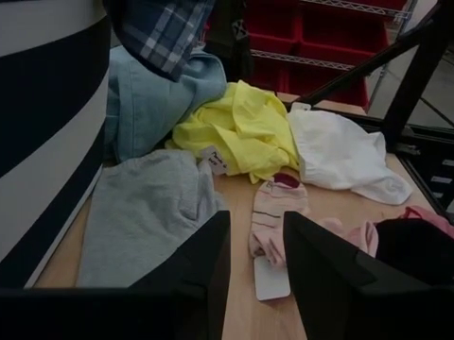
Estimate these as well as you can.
the tag seen at [272, 282] lateral offset from the fingertips: right 3 centimeters
gap fingertips the grey garment seen at [144, 208]: 30 centimeters
vertical gripper jog to the tag seen at [272, 282] in wrist frame: down 17 centimeters
the tag seen at [272, 282] distance from lens: 33 centimeters
